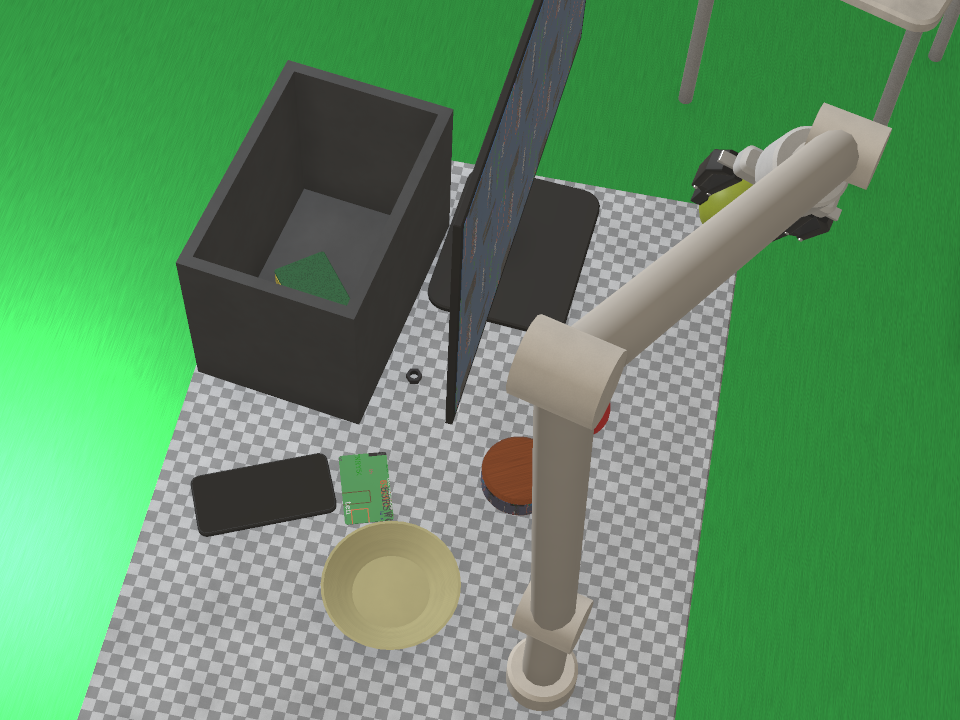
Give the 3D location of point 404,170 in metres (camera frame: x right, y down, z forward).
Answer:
(-0.089, -0.223, 1.968)

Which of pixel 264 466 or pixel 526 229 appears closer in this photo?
pixel 264 466

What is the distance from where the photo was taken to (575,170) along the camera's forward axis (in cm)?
322.9

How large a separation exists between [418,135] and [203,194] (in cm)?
134.2

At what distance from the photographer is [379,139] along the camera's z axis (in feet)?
6.350

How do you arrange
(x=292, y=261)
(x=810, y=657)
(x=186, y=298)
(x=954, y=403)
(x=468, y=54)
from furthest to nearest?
(x=468, y=54) > (x=954, y=403) > (x=810, y=657) > (x=292, y=261) > (x=186, y=298)

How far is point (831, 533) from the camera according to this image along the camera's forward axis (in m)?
2.840

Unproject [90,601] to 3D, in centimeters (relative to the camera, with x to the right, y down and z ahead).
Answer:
(-63.6, 39.4, 272.5)

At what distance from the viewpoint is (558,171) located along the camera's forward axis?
322.6 cm

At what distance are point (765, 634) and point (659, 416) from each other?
37.01 inches

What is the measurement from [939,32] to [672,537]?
187.1 centimetres

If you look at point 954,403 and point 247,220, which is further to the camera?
point 954,403

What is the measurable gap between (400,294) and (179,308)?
3.997 feet

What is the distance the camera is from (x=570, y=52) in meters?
2.039

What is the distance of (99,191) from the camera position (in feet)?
10.367

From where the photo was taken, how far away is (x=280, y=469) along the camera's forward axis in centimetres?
185.8

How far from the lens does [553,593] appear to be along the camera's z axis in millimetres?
1465
